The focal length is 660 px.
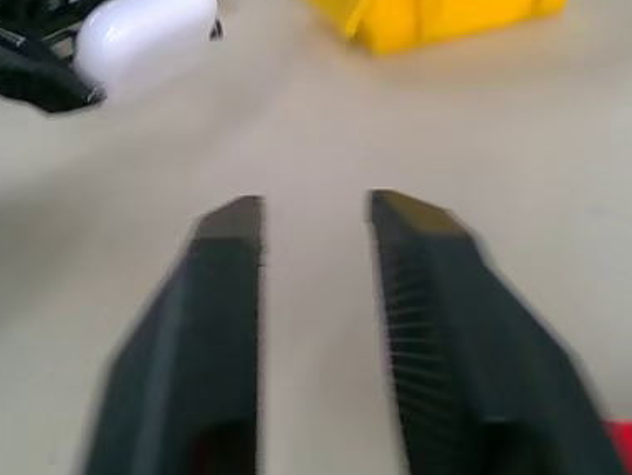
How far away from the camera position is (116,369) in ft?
0.228

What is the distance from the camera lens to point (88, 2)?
0.880 ft

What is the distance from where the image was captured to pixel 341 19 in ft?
1.316

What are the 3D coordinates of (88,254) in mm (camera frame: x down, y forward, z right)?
(7, 284, -101)

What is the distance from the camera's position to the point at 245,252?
0.079 m

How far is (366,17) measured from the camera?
0.395 metres

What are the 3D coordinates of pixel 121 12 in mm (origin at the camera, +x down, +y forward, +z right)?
(-71, 196, -61)

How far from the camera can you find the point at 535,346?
0.223 feet

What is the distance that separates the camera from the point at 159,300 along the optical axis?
0.073 metres

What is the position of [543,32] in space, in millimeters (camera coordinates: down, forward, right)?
(-138, 434, 153)

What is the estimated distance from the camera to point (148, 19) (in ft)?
0.654

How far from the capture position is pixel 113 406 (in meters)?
0.065
